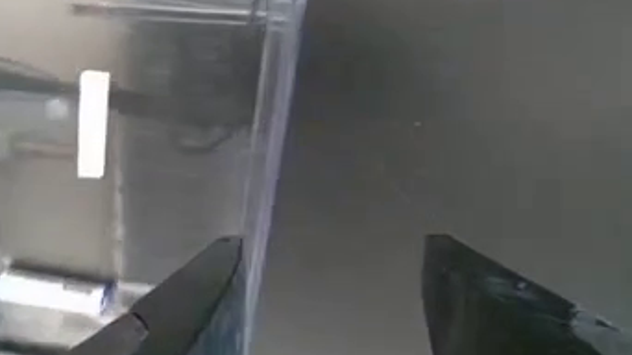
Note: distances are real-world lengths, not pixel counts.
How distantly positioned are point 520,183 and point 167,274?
0.461ft

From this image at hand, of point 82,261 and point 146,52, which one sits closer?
point 146,52

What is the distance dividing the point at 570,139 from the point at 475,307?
157 millimetres

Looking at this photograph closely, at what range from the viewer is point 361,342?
24.9 centimetres

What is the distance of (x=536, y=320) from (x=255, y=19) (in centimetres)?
16.1

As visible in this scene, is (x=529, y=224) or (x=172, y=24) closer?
(x=172, y=24)

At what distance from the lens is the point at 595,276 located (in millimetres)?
242

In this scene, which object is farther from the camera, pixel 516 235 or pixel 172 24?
pixel 516 235

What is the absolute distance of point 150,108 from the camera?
219mm

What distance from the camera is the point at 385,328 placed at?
0.247 meters

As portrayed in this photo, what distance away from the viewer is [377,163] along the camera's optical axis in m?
0.227

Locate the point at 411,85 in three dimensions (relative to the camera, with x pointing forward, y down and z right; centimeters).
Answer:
(21.9, -3.3, 3.4)

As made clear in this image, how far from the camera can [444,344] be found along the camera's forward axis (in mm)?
102

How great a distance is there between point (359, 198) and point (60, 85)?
0.391 ft

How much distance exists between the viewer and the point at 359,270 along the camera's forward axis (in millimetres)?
240

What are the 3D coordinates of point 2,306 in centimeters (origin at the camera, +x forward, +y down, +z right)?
(24.1, 5.3, -13.0)

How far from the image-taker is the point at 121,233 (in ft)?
0.764

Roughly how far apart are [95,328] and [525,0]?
20.8 centimetres

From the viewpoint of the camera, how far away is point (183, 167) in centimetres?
22.5

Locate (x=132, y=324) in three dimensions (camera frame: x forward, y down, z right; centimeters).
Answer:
(7.1, 1.7, -2.2)

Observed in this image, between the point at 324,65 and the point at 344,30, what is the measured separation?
0.046 feet
